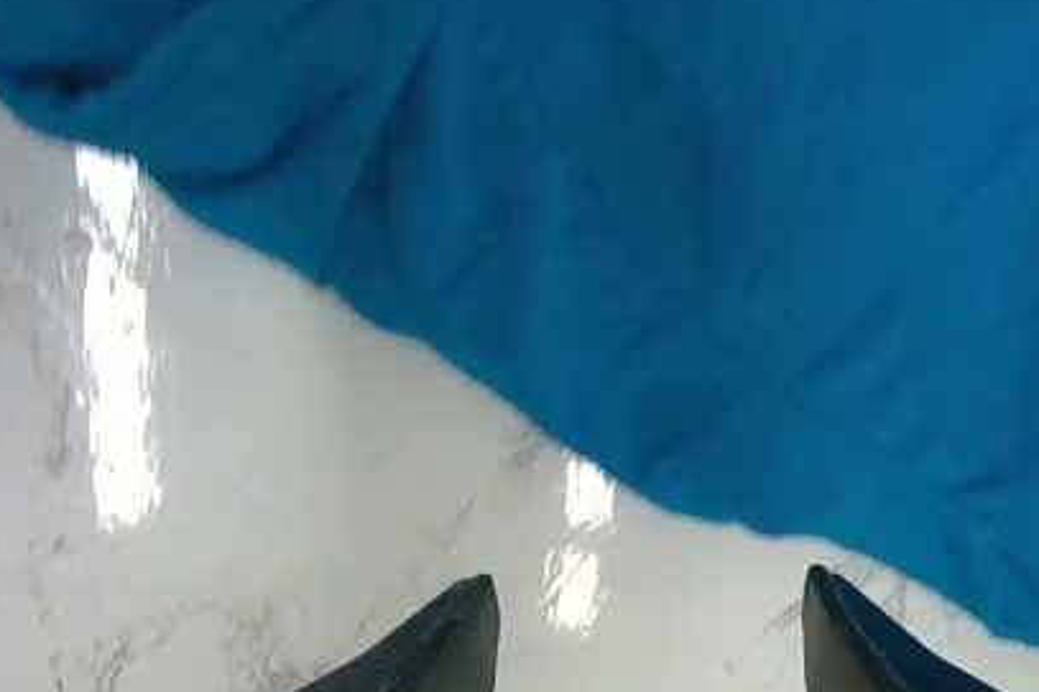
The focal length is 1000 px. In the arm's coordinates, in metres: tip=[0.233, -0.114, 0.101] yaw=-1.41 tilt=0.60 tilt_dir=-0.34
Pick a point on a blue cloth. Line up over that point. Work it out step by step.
Blue cloth: at (973, 223)
Spot straight below the gripper: (523, 421)
Offset right in the picture ≈ 0.116 m
Offset up in the picture ≈ 0.041 m
Picture right, in the arm's axes = (cos(yaw), sin(yaw)) = (cos(-1.41), sin(-1.41)) = (0.160, -0.987)
Picture up, in the arm's axes = (-sin(yaw), cos(yaw)) = (0.987, 0.160)
Move = offset right × picture right + offset up × picture up = 0.116 × (0.160, -0.987) + 0.041 × (0.987, 0.160) = (0.059, -0.108) m
Target = tip + move = (0.233, -0.114) + (0.059, -0.108) = (0.292, -0.222) m
Distance to move = √(0.059² + (-0.108)²) = 0.123 m
Lined up already (within 0.02 m)? 0.123 ≥ 0.02, so no
